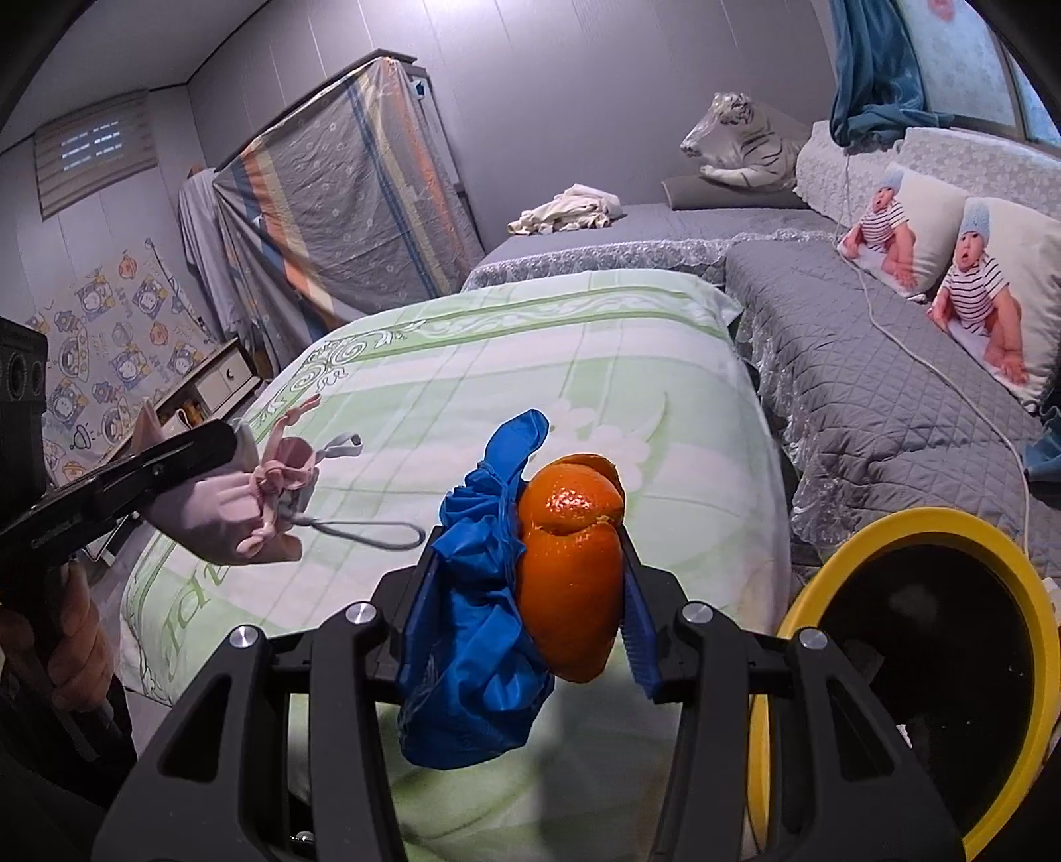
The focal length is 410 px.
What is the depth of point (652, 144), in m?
1.71
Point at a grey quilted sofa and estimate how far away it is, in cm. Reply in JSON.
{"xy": [863, 372], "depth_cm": 46.6}
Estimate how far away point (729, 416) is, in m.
0.33
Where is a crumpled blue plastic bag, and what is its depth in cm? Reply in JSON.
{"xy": [465, 637], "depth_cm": 9.4}
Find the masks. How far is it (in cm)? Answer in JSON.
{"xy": [226, 524], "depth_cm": 11.7}
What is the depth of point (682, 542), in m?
0.22
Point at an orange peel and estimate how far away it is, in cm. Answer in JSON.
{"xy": [571, 577], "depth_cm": 9.3}
